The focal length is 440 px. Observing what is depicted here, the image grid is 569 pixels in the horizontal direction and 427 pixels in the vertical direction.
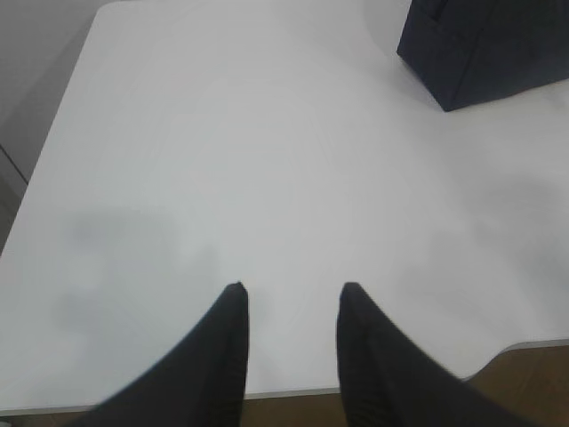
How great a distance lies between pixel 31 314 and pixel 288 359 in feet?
0.725

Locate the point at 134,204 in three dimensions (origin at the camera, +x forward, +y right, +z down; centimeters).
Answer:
(44.9, -15.3, 0.5)

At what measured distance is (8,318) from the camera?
0.373m

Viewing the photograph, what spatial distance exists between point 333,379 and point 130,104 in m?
0.403

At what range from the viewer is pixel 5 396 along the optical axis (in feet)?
1.092

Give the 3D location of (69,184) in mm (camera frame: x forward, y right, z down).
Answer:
(465, -227, -16)

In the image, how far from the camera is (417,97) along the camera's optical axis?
551 millimetres

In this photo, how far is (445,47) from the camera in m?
0.491

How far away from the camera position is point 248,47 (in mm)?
624

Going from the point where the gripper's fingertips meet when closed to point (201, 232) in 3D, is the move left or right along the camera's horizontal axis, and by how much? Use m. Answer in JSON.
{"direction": "left", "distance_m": 0.084}

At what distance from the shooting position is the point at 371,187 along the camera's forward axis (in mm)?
460

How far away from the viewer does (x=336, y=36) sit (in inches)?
25.13

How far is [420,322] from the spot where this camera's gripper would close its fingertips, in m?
0.279

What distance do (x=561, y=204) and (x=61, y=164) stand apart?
1.727 ft

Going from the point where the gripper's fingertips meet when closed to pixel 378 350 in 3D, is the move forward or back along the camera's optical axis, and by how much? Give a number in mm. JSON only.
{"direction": "back", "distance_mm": 37}

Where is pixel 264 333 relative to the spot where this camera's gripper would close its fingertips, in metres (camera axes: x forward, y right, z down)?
(0.242, -0.019, 0.075)

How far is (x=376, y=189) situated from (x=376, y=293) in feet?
0.390

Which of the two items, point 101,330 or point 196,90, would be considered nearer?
point 101,330

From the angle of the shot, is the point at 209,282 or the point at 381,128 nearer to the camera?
the point at 209,282

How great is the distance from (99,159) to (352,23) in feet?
1.362

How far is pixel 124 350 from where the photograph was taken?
35.4 cm

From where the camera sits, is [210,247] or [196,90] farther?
[196,90]

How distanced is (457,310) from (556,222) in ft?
0.486

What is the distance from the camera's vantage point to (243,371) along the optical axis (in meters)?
0.108

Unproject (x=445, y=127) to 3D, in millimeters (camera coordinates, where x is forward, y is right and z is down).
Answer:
(515, 189, -84)
